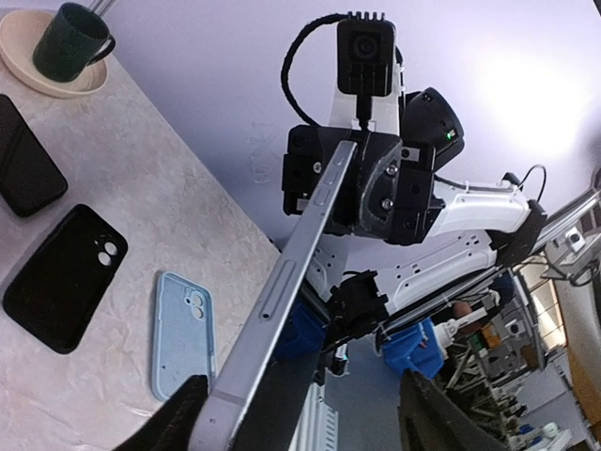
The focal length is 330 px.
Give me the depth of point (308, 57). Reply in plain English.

That's 55.9 centimetres.

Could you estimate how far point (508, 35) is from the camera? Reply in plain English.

Close to 48.7 centimetres.

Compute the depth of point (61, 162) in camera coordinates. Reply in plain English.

I'd say 30.4 centimetres.

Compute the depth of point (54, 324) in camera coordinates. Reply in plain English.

I'd say 21.3 centimetres.

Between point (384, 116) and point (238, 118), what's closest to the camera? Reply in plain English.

Closer: point (384, 116)

